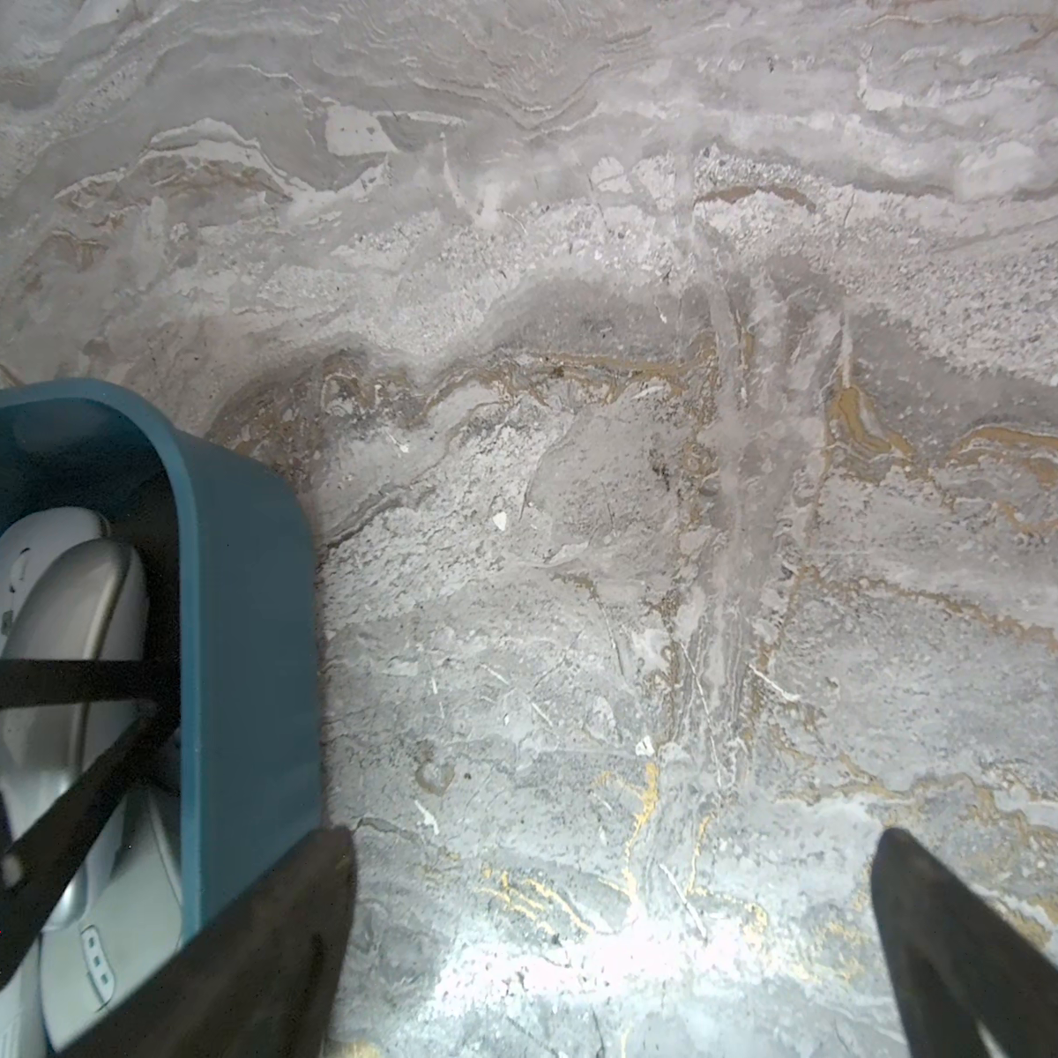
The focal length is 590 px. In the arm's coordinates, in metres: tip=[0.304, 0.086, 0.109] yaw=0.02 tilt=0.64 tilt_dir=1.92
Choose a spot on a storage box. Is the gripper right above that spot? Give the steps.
Storage box: at (238, 641)
Where the gripper would land: (689, 733)
Error right in the picture ≈ -0.124 m
Error up in the picture ≈ 0.027 m
Picture right, in the arm's axes = (cos(yaw), sin(yaw)) = (cos(0.02), sin(0.02)) = (1.000, 0.020)
Picture up, in the arm's axes = (-sin(yaw), cos(yaw)) = (-0.020, 1.000)
Move = error right × picture right + error up × picture up = -0.124 × (1.000, 0.020) + 0.027 × (-0.020, 1.000) = (-0.125, 0.025) m
Goal = tip + move = (0.304, 0.086) + (-0.125, 0.025) = (0.179, 0.111) m
Length of the move = √((-0.125)² + 0.025²) = 0.127 m
Lined up (within 0.02 m)? 0.127 ≥ 0.02, so no
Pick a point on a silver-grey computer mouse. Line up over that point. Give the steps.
Silver-grey computer mouse: at (75, 597)
Where the gripper would land: (689, 733)
Error right in the picture ≈ -0.194 m
Error up in the picture ≈ 0.039 m
Picture right, in the arm's axes = (cos(yaw), sin(yaw)) = (cos(0.02), sin(0.02)) = (1.000, 0.020)
Picture up, in the arm's axes = (-sin(yaw), cos(yaw)) = (-0.020, 1.000)
Move = error right × picture right + error up × picture up = -0.194 × (1.000, 0.020) + 0.039 × (-0.020, 1.000) = (-0.195, 0.035) m
Goal = tip + move = (0.304, 0.086) + (-0.195, 0.035) = (0.109, 0.121) m
Length of the move = √((-0.195)² + 0.035²) = 0.198 m
Lined up already (within 0.02 m)? 0.198 ≥ 0.02, so no
